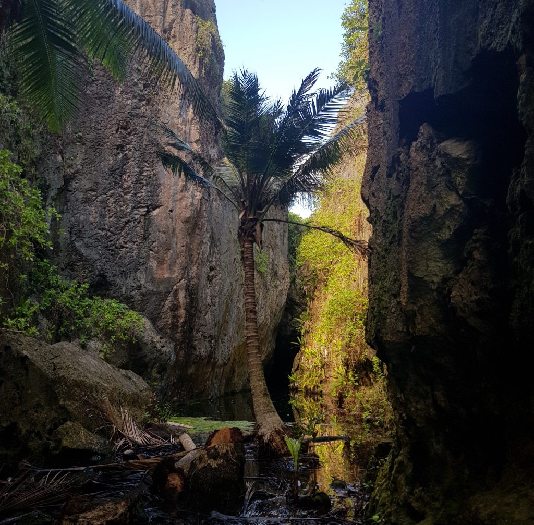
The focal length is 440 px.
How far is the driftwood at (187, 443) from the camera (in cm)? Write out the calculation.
Opposite edges: (181, 434), (192, 450)
Physical size ≈ 27.2 cm
Size in the image = √((192 - 181)² + (450 - 434)²) = 19 px
Depth = focal length · physical size / size in the image = 440 · 27.2 / 19 = 629.9 cm
